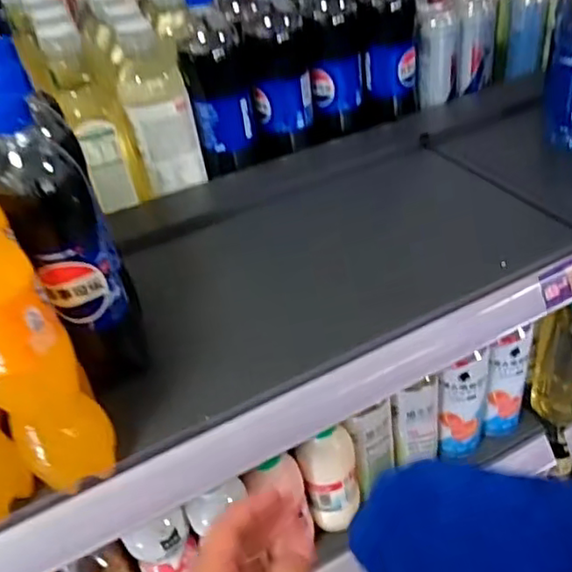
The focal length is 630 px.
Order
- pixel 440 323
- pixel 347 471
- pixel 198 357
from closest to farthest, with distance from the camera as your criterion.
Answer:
1. pixel 440 323
2. pixel 347 471
3. pixel 198 357

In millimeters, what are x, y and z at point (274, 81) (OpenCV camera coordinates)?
(-8, -241, 815)

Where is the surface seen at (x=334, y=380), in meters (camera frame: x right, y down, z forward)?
(0.046, 0.089, 0.575)

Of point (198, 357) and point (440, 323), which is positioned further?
point (198, 357)

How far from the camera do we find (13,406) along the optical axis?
424 mm

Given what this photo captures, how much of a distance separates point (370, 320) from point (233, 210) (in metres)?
0.220

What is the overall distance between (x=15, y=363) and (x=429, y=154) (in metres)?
0.551

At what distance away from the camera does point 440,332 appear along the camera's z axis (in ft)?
1.881

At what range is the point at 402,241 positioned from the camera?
2.542ft

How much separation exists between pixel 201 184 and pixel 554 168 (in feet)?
1.451

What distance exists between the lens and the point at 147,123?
761mm

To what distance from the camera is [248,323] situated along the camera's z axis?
0.804 m

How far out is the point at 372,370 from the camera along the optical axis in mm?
578

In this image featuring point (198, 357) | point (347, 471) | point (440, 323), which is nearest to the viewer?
point (440, 323)

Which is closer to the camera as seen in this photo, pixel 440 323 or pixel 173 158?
pixel 440 323

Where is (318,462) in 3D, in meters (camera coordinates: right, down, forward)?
(0.036, 0.193, 0.665)

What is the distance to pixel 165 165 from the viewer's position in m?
0.790

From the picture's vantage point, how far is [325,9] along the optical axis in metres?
0.822

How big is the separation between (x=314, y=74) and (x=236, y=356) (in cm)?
36.5

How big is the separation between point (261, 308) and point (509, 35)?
1.945ft

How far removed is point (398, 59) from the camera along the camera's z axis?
87.1 centimetres

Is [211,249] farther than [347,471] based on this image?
Yes

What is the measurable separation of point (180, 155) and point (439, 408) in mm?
425
